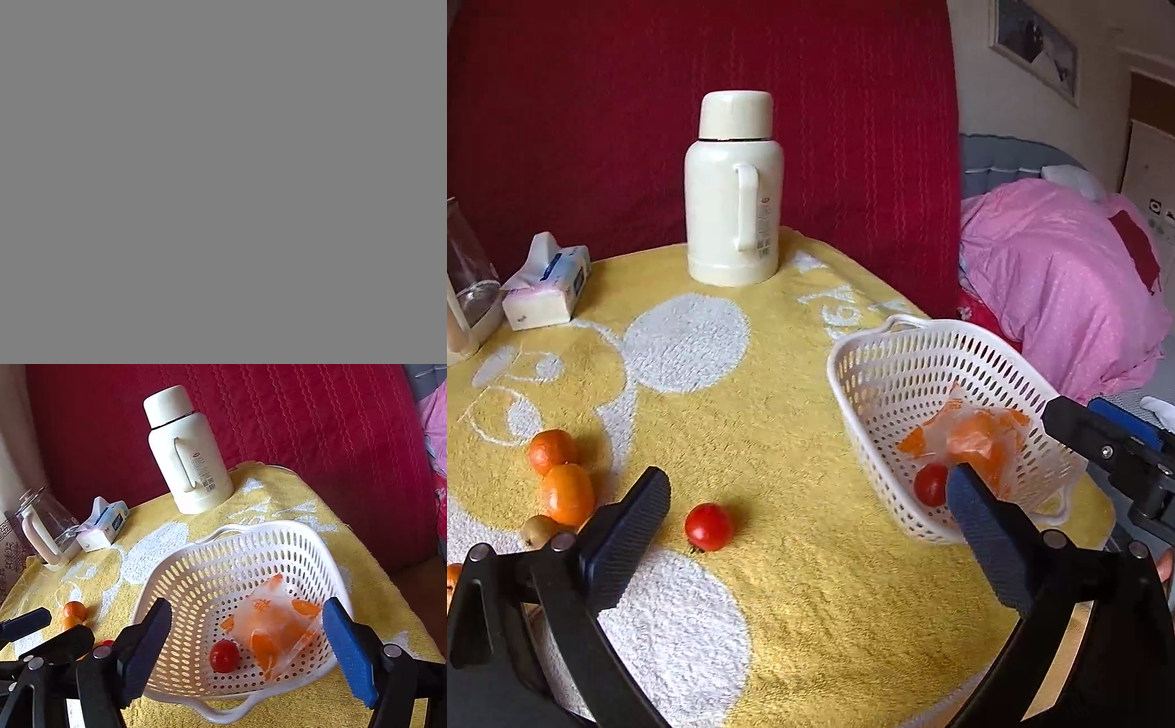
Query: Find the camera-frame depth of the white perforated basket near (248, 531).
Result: Roughly 24.4 cm.
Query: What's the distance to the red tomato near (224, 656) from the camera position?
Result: It's 19.6 cm away.
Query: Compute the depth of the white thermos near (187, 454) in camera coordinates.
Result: 41.6 cm.
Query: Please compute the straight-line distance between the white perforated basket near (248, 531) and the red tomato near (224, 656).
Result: It's about 12.0 cm.
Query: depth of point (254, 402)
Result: 83.2 cm from the camera.
